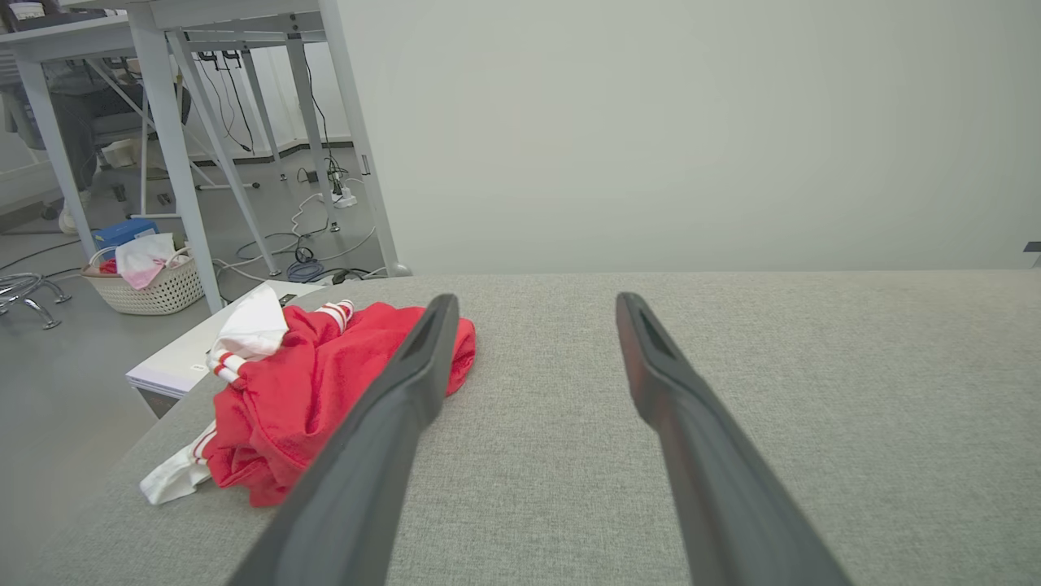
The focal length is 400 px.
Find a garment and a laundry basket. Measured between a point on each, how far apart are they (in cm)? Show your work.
Garment: at (290, 395), depth ≈ 22.1 cm
Laundry basket: at (172, 294), depth ≈ 110.7 cm
Gap in the image plane ≈ 86.6 cm
Depth gap = 110.7 - 22.1 = 88.6 cm
Total distance = √(gap in the image plane² + depth gap²) = √(86.6² + 88.6²) = 123.9 cm
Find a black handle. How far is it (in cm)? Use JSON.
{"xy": [753, 542], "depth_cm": 5.1}
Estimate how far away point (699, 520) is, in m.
0.060
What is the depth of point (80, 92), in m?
1.663
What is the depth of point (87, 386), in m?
0.900
